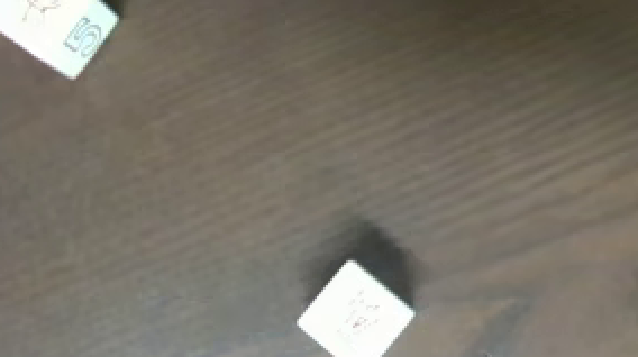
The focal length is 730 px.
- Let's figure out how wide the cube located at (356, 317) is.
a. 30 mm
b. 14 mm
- a. 30 mm
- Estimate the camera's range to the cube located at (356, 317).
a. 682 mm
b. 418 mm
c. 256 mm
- c. 256 mm
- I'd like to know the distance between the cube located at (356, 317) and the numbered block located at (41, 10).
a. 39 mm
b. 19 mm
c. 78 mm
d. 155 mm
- d. 155 mm
